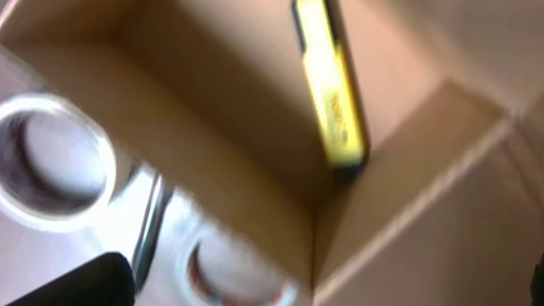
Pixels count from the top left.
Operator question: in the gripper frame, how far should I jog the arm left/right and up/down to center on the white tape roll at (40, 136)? 204 millimetres to the left, then 51 millimetres down
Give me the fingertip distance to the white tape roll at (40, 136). 282 millimetres
